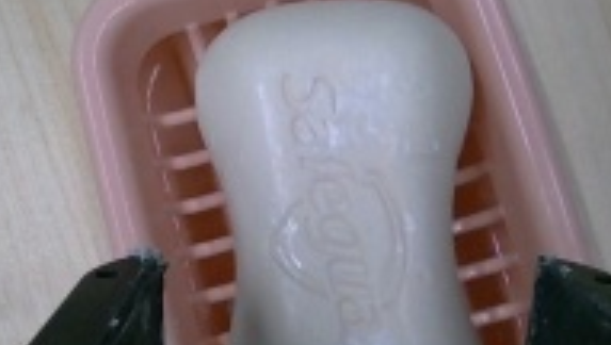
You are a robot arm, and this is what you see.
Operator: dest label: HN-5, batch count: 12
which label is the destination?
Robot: HN-5
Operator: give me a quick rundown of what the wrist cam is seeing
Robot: A whitish bar with raised lettering is lying in a pink slatted dish on a pale, wood-look surface. Two dark gripper fingers poke in at the lower left and lower right.
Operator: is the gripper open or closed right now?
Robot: open, fingers apart
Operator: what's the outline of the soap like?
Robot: wide rounded end, narrower waist
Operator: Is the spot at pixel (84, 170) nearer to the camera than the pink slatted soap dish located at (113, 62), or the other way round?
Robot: pink slatted soap dish located at (113, 62)
